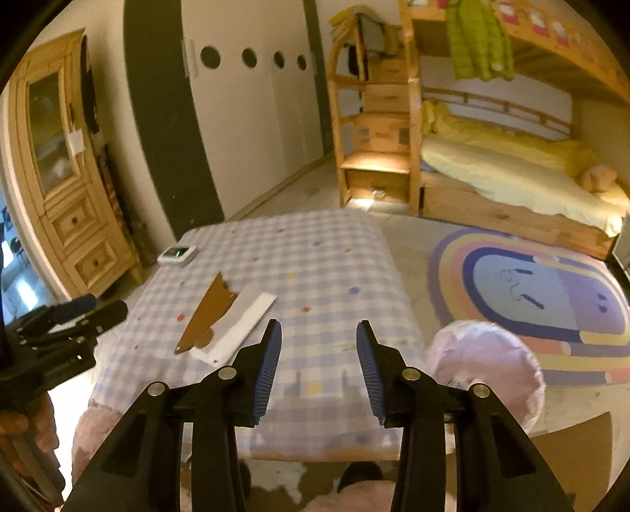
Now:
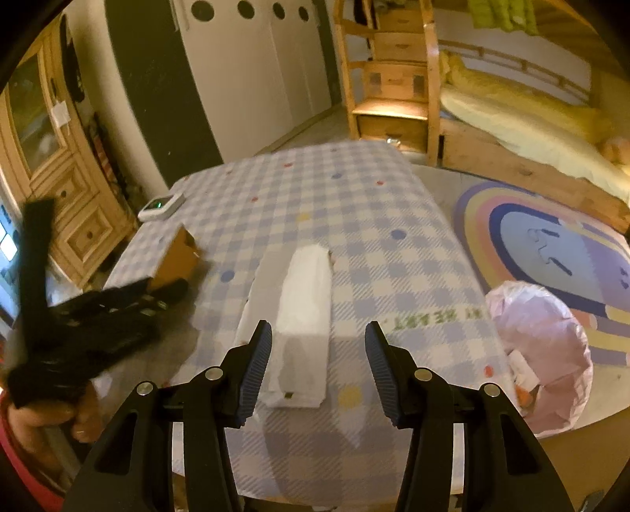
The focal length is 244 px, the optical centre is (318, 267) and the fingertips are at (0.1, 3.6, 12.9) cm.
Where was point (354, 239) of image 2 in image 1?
[324, 293]
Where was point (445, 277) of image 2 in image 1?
[383, 319]
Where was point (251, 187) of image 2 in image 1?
[252, 248]
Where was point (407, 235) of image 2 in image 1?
[361, 290]
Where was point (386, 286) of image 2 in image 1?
[341, 325]
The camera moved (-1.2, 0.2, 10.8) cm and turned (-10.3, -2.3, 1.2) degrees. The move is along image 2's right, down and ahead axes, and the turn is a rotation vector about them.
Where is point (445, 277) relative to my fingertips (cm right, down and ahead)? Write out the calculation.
Match in image 1: (383, 319)
Lens distortion: too large to triangulate
Depth by eye ≈ 17.5 cm
Right of the camera ≈ 10.2 cm
Down from the camera ≈ 0.8 cm
Offset = (right, down, depth) - fingertips = (10.2, 0.8, 17.5) - (0.1, 3.6, 12.9) = (10.1, -2.8, 4.6) cm
If I closed now, would that point be between the fingertips? no
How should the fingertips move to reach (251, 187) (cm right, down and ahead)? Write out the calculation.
Match in image 1: (252, 248)
Lens distortion: too large to triangulate
Depth by eye ≈ 32.5 cm
Right of the camera ≈ -9.6 cm
Down from the camera ≈ -11.5 cm
Offset = (right, down, depth) - fingertips = (-9.6, -11.5, 32.5) - (0.1, 3.6, 12.9) = (-9.7, -15.1, 19.6) cm
If I closed now, would that point be between the fingertips? no
